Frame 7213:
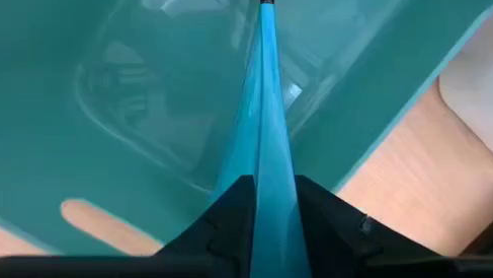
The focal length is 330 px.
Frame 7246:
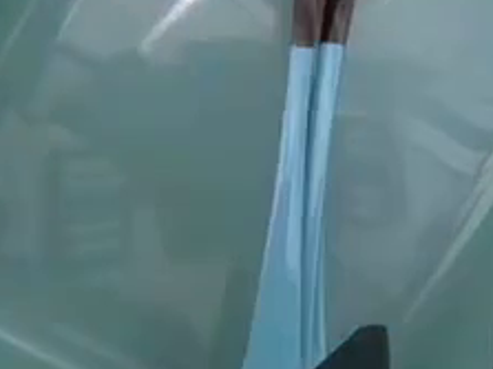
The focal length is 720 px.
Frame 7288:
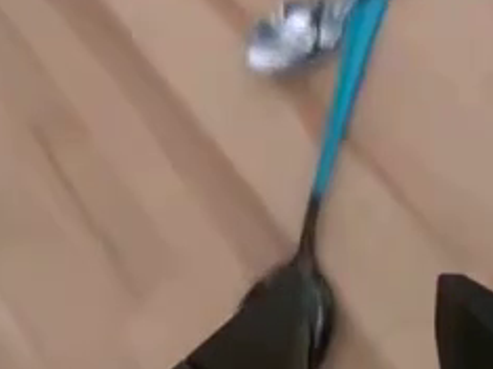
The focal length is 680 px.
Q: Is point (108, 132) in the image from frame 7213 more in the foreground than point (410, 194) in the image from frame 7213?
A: Yes
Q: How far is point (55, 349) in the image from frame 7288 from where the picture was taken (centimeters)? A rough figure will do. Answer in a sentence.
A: The depth is 34 centimeters.
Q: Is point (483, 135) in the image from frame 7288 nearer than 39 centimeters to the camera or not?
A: Yes
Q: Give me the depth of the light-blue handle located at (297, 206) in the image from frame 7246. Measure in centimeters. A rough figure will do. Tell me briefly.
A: About 17 centimeters from the camera.
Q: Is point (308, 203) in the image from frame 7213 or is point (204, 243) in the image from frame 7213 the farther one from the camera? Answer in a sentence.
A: That's point (308, 203) in the image from frame 7213.
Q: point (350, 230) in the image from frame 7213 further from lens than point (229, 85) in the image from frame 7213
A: No
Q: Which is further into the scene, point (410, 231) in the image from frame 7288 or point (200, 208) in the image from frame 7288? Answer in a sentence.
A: The more distant is point (200, 208) in the image from frame 7288.
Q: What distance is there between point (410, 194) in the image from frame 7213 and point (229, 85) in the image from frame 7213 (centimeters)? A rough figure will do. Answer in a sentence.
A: They're about 15 centimeters apart.
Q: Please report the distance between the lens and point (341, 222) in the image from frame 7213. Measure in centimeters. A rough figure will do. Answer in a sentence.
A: Point (341, 222) in the image from frame 7213 sits about 7 centimeters away.
